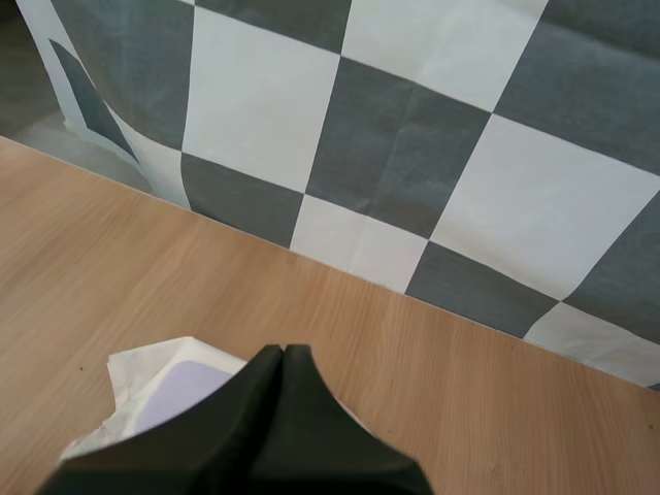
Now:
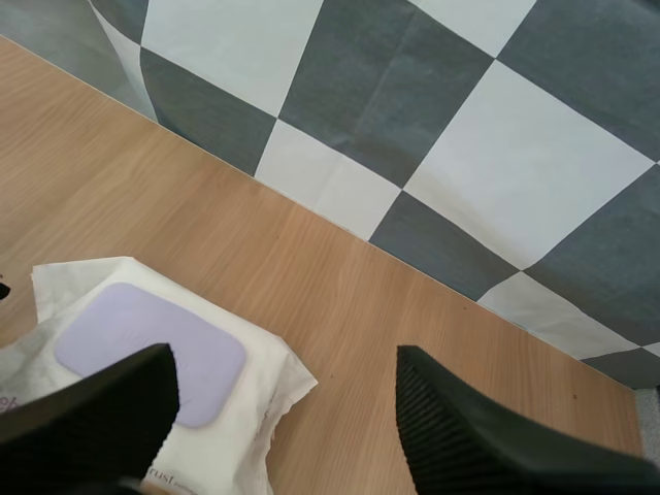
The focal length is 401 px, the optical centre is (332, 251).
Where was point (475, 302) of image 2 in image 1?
[522, 339]
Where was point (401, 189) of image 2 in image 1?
[428, 239]
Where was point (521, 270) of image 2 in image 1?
[560, 301]
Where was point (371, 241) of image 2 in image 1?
[407, 293]
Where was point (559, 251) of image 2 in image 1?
[594, 276]
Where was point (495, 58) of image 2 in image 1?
[492, 112]
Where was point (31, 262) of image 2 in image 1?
[105, 352]
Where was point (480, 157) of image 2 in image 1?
[496, 199]
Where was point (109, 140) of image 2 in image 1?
[160, 235]
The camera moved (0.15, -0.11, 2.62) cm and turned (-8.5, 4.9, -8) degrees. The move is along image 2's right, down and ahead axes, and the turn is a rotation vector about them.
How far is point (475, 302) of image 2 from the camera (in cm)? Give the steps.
In image 1: (522, 339)
Lens distortion: small
Without the rotation = (522, 339) rotated by (8.5, -4.9, 8) degrees = (468, 298)
Parallax in x = 468 − 475 = -7 px, too small to triangulate
Depth ≈ 49.4 cm
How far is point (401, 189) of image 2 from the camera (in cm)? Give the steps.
In image 1: (428, 239)
Lens distortion: small
Without the rotation = (428, 239) rotated by (8.5, -4.9, 8) degrees = (398, 191)
Parallax in x = 398 − 401 = -3 px, too small to triangulate
Depth ≈ 43.1 cm
